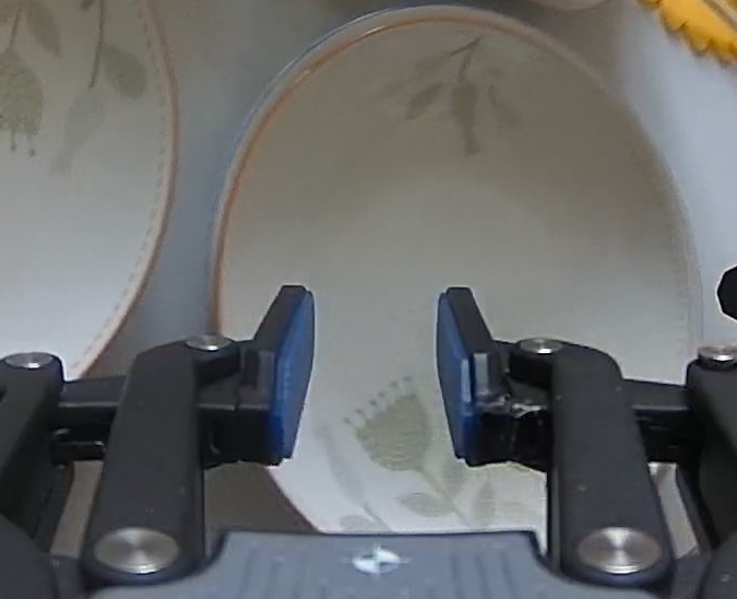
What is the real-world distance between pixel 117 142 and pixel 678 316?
0.215 meters

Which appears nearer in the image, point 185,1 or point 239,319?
point 239,319

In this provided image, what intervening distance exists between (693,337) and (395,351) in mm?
120

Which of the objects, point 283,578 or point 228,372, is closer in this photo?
point 283,578

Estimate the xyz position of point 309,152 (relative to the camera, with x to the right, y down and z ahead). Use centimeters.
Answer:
(-1.8, -4.5, 25.4)

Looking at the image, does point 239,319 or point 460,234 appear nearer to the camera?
point 239,319

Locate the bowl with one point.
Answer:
(459,219)

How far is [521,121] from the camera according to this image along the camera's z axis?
29.8 centimetres

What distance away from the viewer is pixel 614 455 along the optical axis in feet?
0.272

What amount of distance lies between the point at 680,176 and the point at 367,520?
0.229m

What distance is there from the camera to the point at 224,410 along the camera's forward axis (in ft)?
0.341

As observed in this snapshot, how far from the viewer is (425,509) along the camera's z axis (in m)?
0.263

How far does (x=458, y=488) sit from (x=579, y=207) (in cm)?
11.7

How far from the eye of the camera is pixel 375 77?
0.261m

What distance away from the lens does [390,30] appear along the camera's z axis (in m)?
0.252

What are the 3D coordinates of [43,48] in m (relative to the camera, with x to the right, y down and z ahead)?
(-0.095, -0.069, 0.219)

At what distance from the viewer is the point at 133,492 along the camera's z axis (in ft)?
0.250

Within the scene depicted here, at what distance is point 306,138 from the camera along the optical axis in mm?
250
